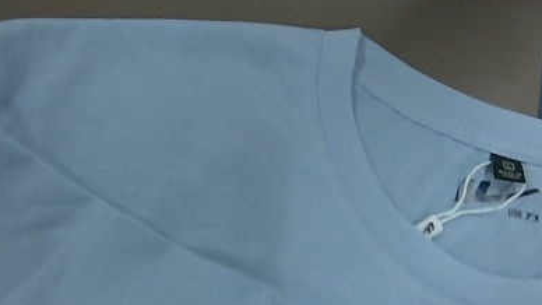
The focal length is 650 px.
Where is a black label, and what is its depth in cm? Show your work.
Position in the image: (507, 169)
Endpoints: (492, 165), (524, 174)
Span in the image = √((524 − 492)² + (174 − 165)²) = 33 px
Real span ≈ 1.5 cm
Depth = focal length × real span ÷ span in the image = 650 × 1.5 ÷ 33 = 29.5 cm
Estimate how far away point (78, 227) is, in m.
0.25
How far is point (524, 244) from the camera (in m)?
0.29
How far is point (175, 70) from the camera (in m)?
0.28
